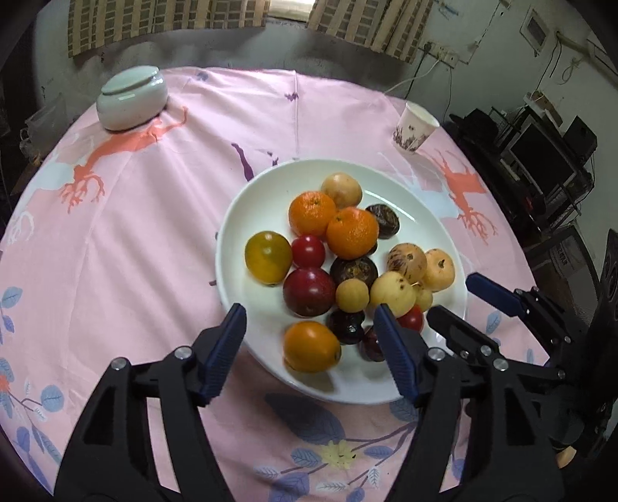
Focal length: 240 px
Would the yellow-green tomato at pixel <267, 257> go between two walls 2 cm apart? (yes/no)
No.
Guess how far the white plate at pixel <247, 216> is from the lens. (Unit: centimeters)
21.0
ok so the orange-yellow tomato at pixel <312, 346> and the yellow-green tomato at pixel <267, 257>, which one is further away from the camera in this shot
yellow-green tomato
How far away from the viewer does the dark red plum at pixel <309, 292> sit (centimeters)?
16.9
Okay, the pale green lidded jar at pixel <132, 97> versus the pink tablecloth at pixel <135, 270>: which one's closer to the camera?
pink tablecloth
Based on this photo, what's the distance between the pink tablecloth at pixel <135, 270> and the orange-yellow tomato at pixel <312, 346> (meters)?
0.171
